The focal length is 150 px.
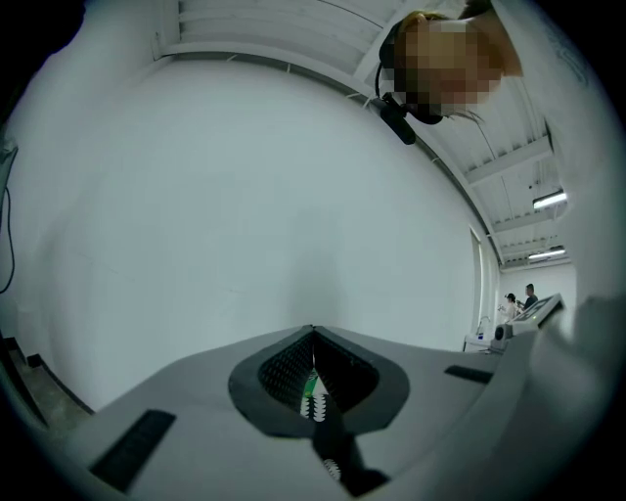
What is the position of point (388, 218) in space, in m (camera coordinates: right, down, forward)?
(0.434, -0.189, 0.778)

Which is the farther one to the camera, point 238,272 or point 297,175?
point 297,175

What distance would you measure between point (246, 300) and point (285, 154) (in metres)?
0.658

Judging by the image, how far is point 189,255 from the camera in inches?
16.28

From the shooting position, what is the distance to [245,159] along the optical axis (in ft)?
1.796

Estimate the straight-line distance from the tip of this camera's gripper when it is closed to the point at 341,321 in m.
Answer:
0.519

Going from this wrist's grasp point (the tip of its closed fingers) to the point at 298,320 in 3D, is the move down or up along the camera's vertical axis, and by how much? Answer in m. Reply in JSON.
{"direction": "down", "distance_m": 0.196}

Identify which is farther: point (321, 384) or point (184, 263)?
point (321, 384)

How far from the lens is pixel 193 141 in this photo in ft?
1.539

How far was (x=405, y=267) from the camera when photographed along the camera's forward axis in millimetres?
756

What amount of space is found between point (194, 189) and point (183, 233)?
0.179 meters

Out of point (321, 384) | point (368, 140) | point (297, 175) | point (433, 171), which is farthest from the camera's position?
point (433, 171)

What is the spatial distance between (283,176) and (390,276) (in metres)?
0.707

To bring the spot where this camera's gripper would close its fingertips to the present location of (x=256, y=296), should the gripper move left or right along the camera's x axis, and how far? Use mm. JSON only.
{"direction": "left", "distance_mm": 199}

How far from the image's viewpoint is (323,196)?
64.6cm

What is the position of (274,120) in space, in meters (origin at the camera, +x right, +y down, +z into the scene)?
(-0.212, -0.725, 0.642)

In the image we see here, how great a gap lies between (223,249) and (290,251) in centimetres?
23.7

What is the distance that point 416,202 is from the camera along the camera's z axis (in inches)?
36.78

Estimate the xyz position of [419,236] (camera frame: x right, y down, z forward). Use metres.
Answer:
(0.715, -0.104, 0.865)

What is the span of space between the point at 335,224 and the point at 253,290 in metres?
0.427

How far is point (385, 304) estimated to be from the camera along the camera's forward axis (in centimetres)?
65.8

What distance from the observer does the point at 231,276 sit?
1.493ft

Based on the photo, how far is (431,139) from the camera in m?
1.102

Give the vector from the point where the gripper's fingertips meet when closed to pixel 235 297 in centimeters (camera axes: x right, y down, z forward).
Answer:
(-26.6, 10.1, 33.7)

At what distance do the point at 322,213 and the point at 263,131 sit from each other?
53.3 centimetres

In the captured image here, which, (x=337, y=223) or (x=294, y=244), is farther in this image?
(x=337, y=223)

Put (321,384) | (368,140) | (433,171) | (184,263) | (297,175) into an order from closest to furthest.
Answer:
(184,263) → (321,384) → (297,175) → (368,140) → (433,171)
